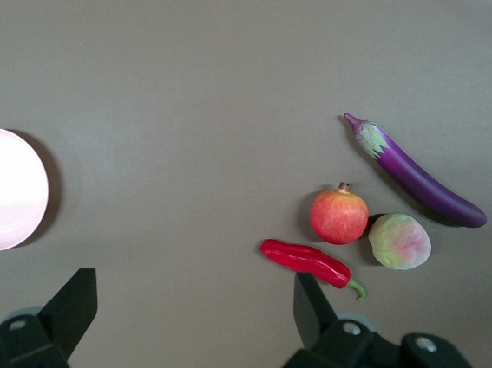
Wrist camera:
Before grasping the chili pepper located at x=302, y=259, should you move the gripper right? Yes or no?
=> Yes
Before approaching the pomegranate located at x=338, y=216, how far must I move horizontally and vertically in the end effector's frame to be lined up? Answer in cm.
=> The sideways and vertical offset from the gripper's axis to the pomegranate located at x=338, y=216 is 17.2 cm right and 3.2 cm down.
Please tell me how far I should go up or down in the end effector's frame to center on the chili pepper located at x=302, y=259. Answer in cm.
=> The TCP, moving up or down in gripper coordinates to center on the chili pepper located at x=302, y=259, needs to go 10.5 cm down.
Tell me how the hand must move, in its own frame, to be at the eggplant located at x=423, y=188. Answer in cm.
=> The move is 29.8 cm right, 0.2 cm up and 30.3 cm forward.
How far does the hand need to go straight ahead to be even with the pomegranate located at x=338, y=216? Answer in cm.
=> 28.2 cm more.
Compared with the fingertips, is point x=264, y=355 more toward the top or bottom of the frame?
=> Point x=264, y=355 is nearer the bottom of the frame than the fingertips.
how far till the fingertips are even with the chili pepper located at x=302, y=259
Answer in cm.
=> Still 31.7 cm.
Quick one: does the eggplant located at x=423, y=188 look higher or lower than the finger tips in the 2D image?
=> In the 2D image, the eggplant located at x=423, y=188 appears higher than the finger tips.
